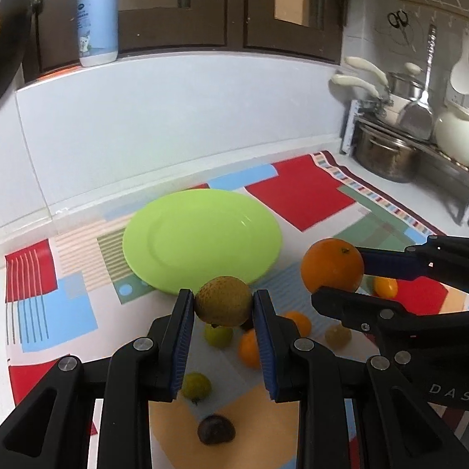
**Question:** If you scanned the image starting at its right edge, which would you reach last, the orange at (333, 264) or the yellowish-brown fruit at (224, 301)?
**Answer:** The yellowish-brown fruit.

**Question:** Sweeping your gaze from the left side of the picture, which of the yellowish-brown fruit at (224, 301) or the orange at (333, 264) would you notice later?
**Answer:** The orange.

